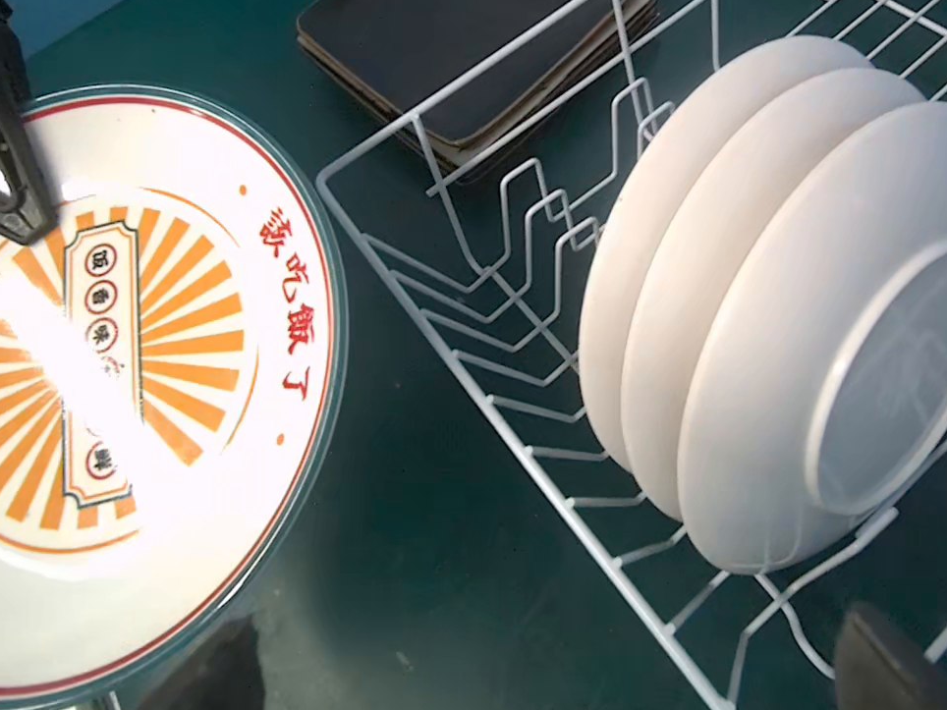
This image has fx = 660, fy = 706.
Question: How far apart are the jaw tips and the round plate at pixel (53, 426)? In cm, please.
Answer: 22.6 cm, roughly.

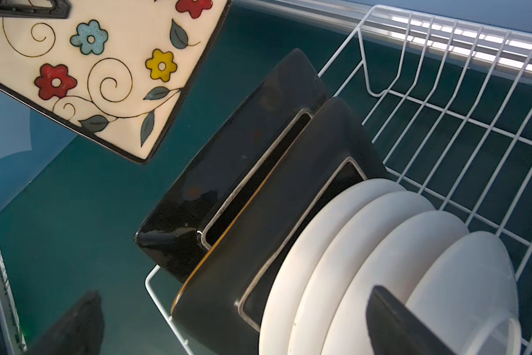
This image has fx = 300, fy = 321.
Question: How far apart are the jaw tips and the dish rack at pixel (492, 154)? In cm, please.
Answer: 41.6 cm, roughly.

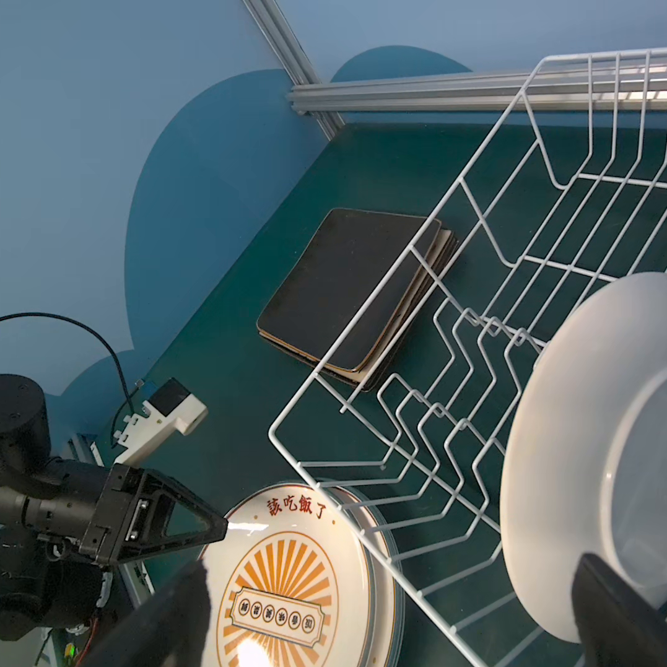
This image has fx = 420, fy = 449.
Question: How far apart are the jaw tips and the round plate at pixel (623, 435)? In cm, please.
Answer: 15.6 cm, roughly.

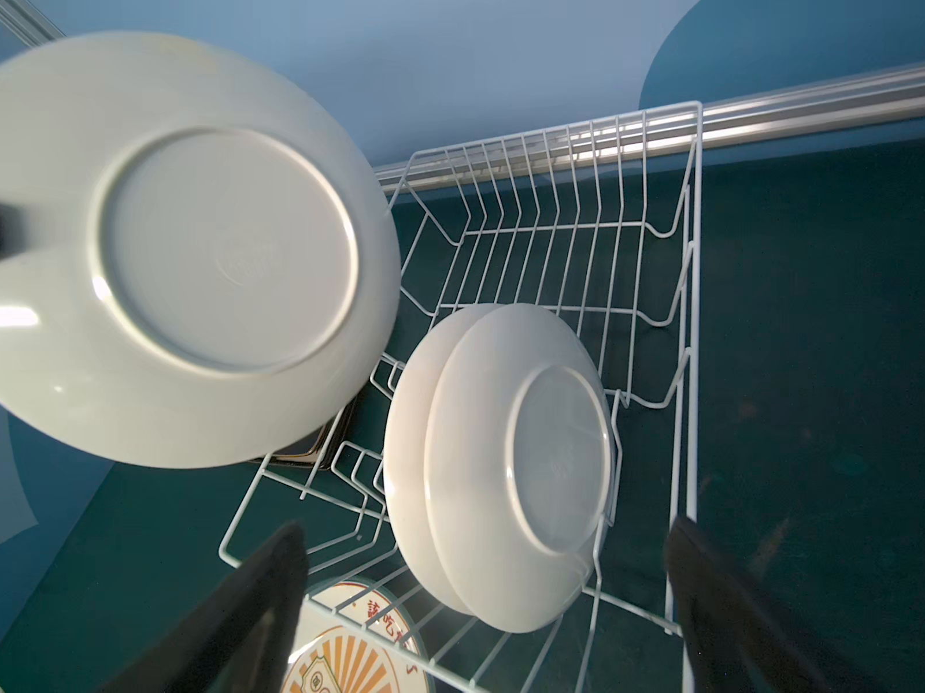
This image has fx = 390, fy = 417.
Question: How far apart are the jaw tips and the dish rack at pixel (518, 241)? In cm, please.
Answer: 43.9 cm, roughly.

